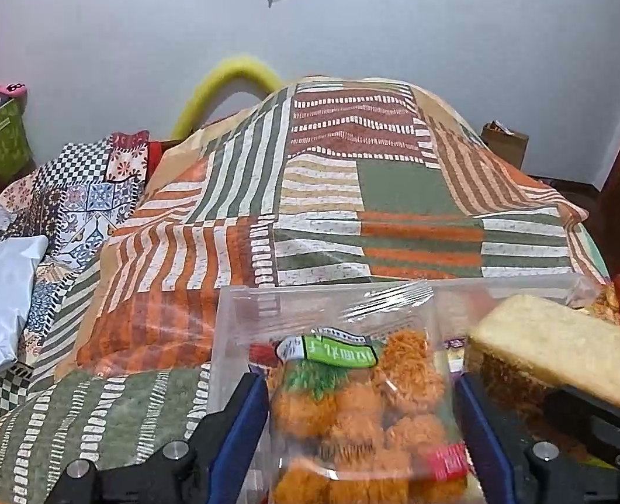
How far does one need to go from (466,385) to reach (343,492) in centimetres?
4.9

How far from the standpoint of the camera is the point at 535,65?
1.295m

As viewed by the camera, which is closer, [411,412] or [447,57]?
[411,412]

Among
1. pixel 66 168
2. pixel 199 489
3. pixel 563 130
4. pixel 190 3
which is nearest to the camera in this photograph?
pixel 199 489

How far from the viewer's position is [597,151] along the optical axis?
1629 millimetres

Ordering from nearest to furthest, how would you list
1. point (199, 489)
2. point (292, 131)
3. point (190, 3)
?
point (199, 489) → point (292, 131) → point (190, 3)

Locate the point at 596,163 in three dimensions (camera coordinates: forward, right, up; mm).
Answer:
(1687, 1761, 623)

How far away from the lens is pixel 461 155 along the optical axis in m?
0.456

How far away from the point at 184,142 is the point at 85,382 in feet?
2.000

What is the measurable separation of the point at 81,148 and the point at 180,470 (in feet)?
3.053

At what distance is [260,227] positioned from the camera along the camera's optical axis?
0.304 m

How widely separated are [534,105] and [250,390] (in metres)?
1.921

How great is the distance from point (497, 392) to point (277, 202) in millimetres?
283

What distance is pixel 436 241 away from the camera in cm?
31.1

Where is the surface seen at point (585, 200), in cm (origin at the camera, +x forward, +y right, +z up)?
(176.6, 170.6, 38.0)

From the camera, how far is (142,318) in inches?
10.60

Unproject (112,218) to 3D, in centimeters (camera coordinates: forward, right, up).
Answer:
(71.4, -44.3, 8.2)

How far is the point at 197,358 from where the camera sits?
0.240 metres

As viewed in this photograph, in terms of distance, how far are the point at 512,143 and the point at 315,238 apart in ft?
4.198

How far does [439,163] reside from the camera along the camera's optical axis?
436 mm

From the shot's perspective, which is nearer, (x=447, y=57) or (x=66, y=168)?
(x=66, y=168)

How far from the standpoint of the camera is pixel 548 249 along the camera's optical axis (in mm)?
319

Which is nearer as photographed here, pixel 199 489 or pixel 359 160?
pixel 199 489
